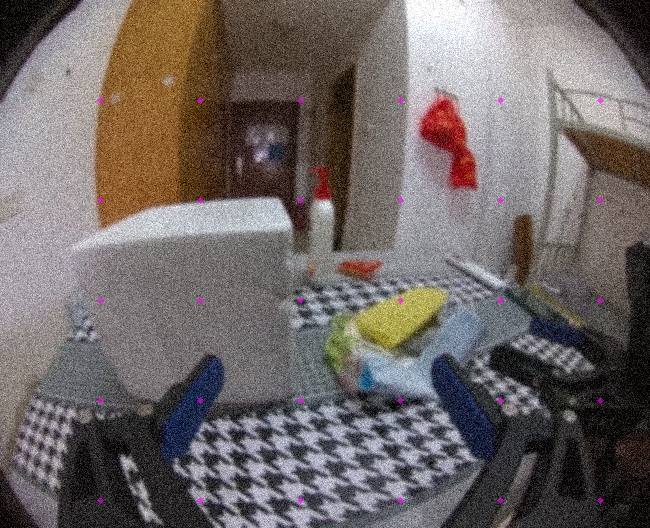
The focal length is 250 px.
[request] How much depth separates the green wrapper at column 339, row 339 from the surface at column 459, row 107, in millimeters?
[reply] 942 millimetres
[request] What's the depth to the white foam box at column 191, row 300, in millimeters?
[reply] 150 millimetres
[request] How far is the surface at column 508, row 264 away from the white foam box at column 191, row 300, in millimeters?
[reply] 2599 millimetres
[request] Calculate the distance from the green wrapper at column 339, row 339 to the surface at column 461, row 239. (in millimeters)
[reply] 1752 millimetres
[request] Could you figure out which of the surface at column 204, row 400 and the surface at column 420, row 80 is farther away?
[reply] the surface at column 420, row 80
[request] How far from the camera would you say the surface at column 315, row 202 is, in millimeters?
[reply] 395 millimetres
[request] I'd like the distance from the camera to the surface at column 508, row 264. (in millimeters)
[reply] 1959 millimetres
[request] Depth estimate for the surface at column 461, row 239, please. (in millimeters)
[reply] 1653 millimetres
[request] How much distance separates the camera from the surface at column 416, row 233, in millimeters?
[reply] 1521 millimetres
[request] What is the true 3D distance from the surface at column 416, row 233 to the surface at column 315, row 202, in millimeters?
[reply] 1287 millimetres
